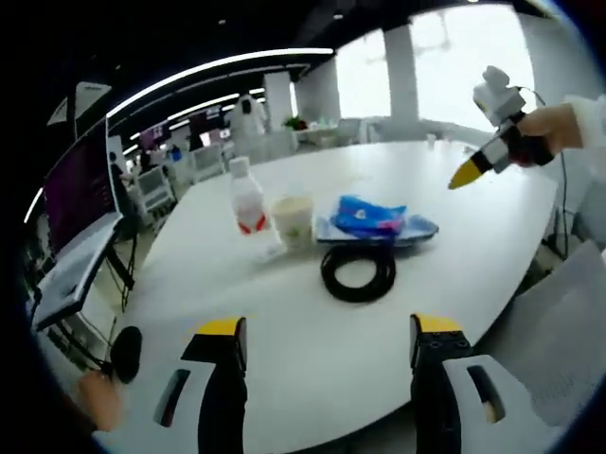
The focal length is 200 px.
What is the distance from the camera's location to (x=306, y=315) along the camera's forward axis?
242 millimetres

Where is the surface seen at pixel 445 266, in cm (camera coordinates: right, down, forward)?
(19.8, 5.4, 28.0)

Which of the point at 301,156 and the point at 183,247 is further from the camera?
the point at 301,156

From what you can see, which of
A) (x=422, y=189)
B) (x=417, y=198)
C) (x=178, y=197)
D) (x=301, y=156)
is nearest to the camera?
(x=417, y=198)

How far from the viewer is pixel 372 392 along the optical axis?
0.149 meters

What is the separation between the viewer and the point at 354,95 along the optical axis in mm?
3456

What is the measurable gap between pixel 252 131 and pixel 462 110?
9.137ft

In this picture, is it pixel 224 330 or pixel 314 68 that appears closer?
pixel 224 330

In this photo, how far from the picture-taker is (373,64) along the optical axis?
8.619 feet

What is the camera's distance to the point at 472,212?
1.336 feet

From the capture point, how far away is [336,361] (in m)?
0.185

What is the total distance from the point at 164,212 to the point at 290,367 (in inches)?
132.04

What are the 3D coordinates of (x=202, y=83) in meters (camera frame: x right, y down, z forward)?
(-3.019, -3.725, 3.269)

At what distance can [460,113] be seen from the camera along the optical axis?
1.759m

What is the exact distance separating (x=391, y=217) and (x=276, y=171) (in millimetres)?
674

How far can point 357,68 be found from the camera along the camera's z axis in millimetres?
3006

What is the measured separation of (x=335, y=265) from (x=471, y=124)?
266.6cm

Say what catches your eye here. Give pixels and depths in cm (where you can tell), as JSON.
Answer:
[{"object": "pale cup", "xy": [294, 220], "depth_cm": 31.2}, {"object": "flat plastic pack", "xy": [416, 229], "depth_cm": 33.2}, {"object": "blue packet", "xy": [370, 216], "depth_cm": 36.9}, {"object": "white table", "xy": [312, 369], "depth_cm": 17.9}, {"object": "clear bottle", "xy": [249, 199]}, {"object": "coiled black cable", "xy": [358, 272]}]
